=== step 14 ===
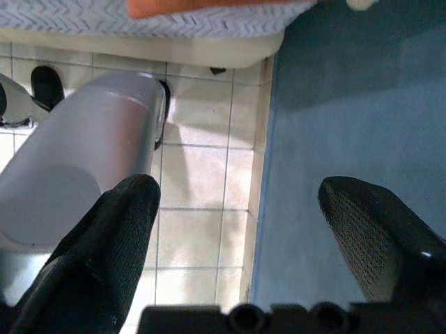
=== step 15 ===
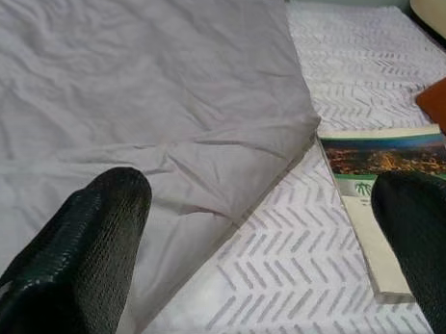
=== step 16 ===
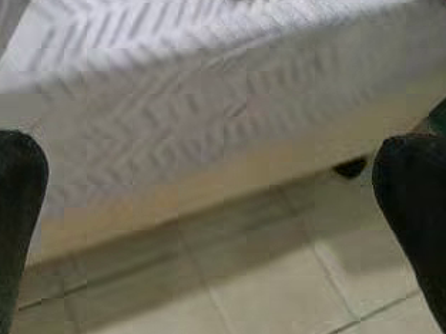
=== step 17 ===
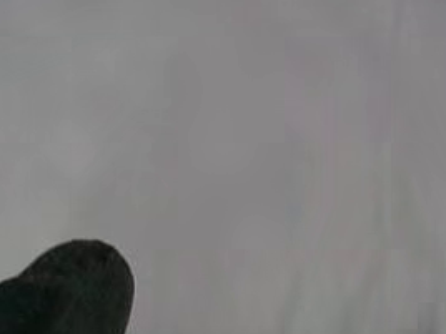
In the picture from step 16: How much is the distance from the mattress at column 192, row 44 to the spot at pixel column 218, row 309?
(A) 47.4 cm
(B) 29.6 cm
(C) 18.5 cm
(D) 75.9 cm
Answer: (A) 47.4 cm
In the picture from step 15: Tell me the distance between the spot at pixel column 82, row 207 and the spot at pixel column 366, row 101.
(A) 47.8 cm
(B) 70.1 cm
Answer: (B) 70.1 cm
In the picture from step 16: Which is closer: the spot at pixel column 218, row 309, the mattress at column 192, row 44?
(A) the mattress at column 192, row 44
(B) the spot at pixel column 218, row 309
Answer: (A) the mattress at column 192, row 44
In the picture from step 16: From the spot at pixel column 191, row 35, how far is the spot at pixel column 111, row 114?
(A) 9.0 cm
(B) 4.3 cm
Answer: (A) 9.0 cm
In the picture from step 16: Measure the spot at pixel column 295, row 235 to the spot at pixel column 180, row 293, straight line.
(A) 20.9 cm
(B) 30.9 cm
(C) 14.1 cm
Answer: (A) 20.9 cm
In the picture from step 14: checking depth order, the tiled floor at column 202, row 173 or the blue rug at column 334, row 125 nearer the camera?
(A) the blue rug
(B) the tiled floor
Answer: (A) the blue rug
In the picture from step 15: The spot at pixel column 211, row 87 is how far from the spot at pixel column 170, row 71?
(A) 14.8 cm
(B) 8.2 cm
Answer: (B) 8.2 cm
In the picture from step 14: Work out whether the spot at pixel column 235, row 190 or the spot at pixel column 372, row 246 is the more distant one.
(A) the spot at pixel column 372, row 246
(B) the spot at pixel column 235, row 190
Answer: (B) the spot at pixel column 235, row 190
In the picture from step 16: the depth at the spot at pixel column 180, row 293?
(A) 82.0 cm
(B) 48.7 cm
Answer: (A) 82.0 cm
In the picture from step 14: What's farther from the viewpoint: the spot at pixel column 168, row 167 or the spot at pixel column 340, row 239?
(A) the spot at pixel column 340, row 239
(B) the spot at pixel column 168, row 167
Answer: (B) the spot at pixel column 168, row 167
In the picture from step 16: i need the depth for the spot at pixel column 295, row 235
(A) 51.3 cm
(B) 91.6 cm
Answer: (B) 91.6 cm
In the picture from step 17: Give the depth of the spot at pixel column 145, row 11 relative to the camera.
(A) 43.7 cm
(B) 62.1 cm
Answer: (A) 43.7 cm
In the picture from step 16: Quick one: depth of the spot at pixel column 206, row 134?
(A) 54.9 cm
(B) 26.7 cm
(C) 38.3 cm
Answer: (A) 54.9 cm
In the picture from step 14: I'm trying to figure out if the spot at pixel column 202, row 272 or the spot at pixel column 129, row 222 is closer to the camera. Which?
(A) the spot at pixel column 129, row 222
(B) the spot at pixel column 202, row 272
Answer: (A) the spot at pixel column 129, row 222
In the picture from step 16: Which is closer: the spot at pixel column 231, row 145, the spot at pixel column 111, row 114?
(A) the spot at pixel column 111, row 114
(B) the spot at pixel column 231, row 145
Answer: (A) the spot at pixel column 111, row 114
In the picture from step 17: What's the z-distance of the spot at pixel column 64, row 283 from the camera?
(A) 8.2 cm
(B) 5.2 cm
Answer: (A) 8.2 cm
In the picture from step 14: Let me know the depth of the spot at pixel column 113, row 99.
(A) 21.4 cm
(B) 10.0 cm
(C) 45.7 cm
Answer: (A) 21.4 cm
